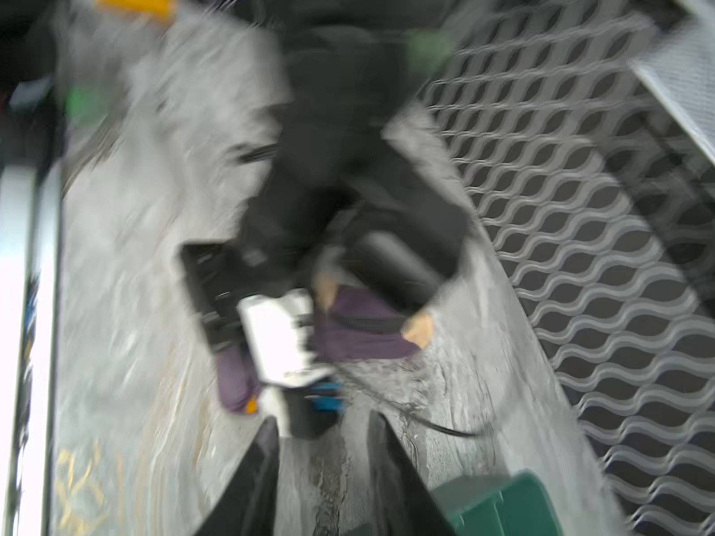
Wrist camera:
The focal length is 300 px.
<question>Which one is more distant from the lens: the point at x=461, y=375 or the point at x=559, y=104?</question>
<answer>It would be the point at x=559, y=104.</answer>
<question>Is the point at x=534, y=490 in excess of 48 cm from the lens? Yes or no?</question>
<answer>No</answer>
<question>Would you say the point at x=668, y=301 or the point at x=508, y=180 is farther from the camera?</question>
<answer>It's the point at x=508, y=180.</answer>
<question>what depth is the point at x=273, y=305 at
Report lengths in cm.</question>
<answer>20.2 cm.</answer>
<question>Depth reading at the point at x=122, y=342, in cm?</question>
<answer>That's 23.5 cm.</answer>
